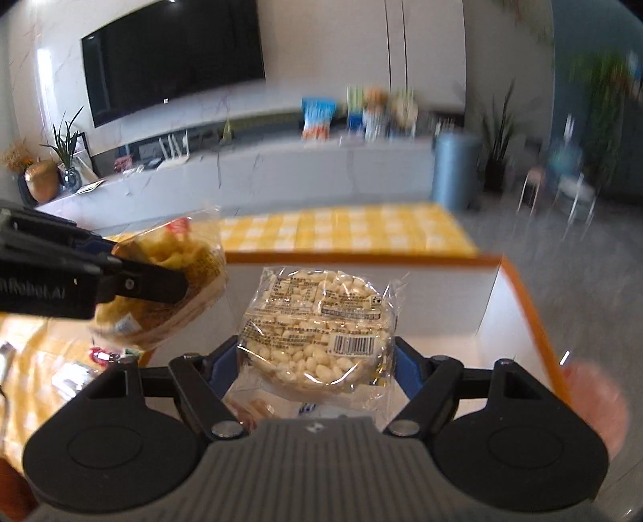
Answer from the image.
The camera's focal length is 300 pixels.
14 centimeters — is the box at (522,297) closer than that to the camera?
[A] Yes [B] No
B
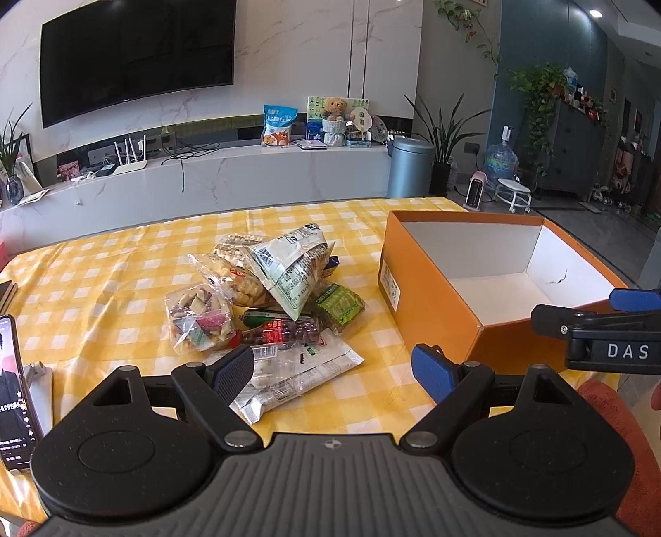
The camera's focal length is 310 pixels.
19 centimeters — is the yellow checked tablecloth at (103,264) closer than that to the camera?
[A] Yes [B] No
B
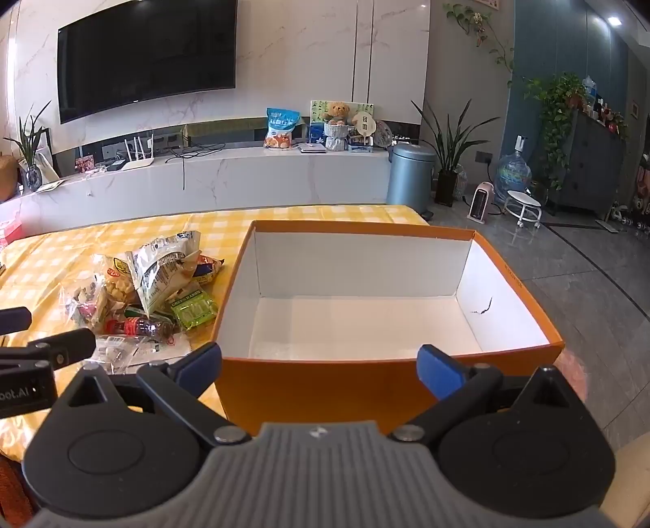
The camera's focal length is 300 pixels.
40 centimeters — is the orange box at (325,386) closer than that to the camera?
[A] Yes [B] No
A
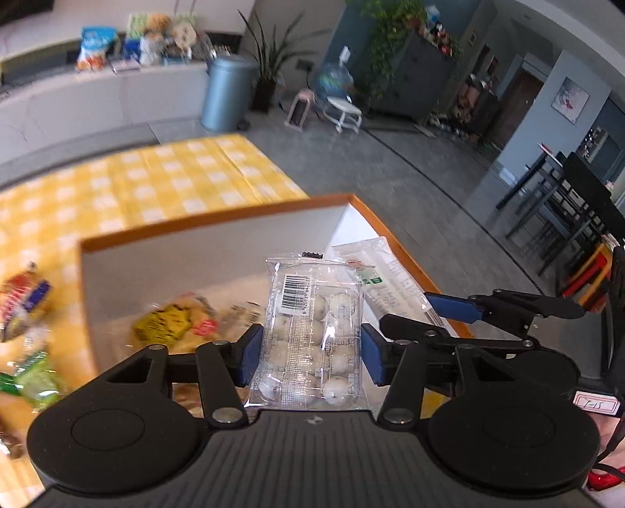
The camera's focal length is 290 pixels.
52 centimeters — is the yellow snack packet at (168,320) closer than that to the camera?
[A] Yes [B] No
A
